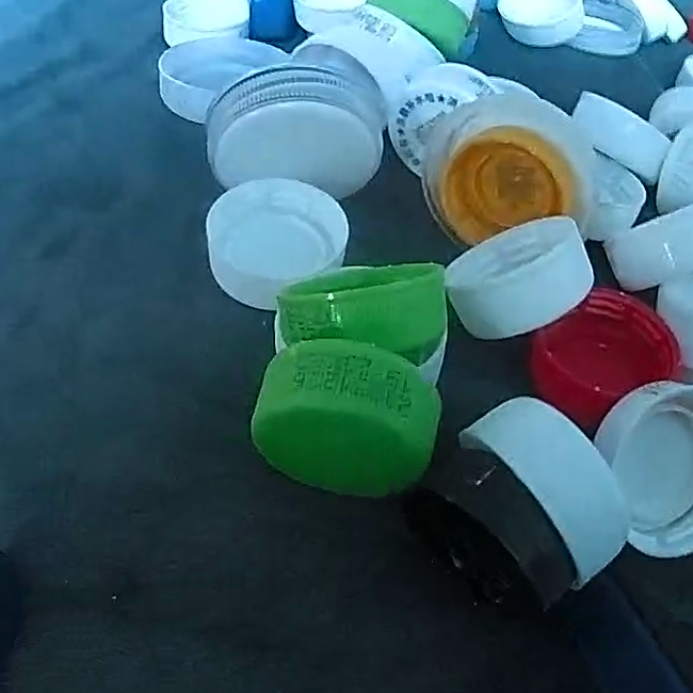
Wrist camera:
From the camera's view, can you rule out the green cap near 344,414 being to the left of the white cap near 676,448?
Answer: no
Sliding the red cap near 611,347 straight sideways out of the frame, which way is the longer trip, left or right?
Answer: left
Splitting the picture with one vertical line so the red cap near 611,347 and the green cap near 344,414 land on different sides, which side gets the red cap near 611,347: left or right?
Answer: right
